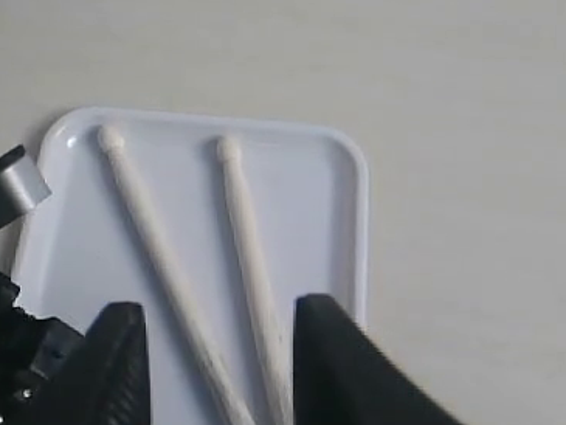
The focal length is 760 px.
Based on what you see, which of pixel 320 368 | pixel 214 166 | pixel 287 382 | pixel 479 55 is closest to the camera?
pixel 320 368

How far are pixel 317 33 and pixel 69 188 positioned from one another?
0.635 feet

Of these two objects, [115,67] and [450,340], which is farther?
[115,67]

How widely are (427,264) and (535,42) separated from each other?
0.573ft

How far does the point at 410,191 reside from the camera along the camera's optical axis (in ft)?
1.539

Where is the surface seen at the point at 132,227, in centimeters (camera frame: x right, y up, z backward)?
(-8.9, -0.9, -45.0)

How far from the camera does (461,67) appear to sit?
0.504 metres

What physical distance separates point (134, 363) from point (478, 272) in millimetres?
375

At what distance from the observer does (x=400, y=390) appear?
0.092 m

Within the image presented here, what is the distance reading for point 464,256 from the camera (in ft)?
1.495

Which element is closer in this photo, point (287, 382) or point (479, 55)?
point (287, 382)

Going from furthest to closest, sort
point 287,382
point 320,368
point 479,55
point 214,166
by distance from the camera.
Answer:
point 479,55 → point 214,166 → point 287,382 → point 320,368

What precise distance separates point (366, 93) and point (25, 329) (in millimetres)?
275

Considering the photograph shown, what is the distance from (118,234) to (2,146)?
9.7 cm

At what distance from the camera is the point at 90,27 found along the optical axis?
50.1 cm

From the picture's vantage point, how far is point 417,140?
1.583ft

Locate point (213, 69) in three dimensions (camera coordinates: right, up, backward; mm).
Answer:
(-45, 94, -494)

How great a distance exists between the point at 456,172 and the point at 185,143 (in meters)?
0.166

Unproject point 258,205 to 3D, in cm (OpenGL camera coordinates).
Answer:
(-1.5, 0.4, -46.0)

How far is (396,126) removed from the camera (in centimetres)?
48.5

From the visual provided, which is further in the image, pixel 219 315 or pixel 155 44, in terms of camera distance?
pixel 155 44

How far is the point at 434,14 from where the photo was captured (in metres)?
0.519

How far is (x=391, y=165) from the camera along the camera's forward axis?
0.475 meters
